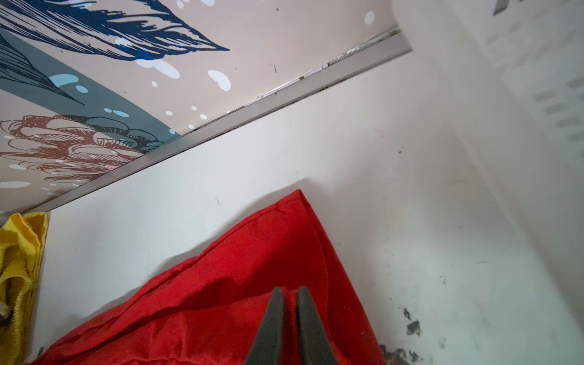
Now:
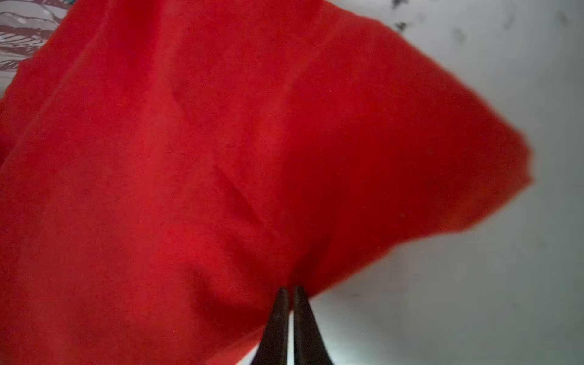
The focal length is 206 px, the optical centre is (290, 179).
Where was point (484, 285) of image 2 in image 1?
out of view
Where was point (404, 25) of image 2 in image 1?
[416, 358]
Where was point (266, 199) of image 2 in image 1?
out of view
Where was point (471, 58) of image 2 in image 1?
out of view
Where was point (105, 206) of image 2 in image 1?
out of view
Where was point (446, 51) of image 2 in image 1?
out of view
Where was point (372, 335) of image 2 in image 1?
out of view
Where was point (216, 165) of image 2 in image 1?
out of view
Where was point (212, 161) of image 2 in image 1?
out of view
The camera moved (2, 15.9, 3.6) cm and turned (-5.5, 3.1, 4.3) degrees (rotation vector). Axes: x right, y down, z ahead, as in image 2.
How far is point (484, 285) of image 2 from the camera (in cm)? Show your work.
Same point in image 1: out of view, so can't triangulate
Estimated depth ≈ 8.2 cm
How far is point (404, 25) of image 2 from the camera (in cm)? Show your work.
Same point in image 1: (416, 358)
Lens distortion: small, but non-square pixels can throw off triangulation
Estimated depth ≈ 10.4 cm
